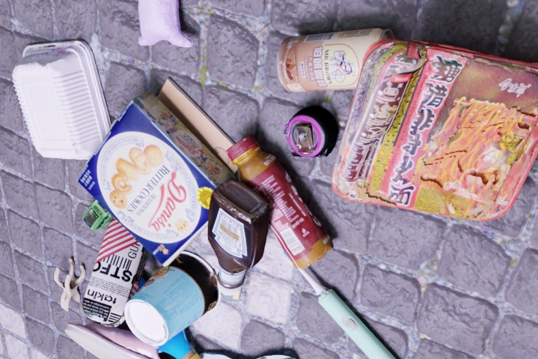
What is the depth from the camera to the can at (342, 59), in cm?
65.6
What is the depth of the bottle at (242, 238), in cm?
81.2
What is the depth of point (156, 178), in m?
0.838
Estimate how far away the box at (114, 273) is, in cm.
94.5
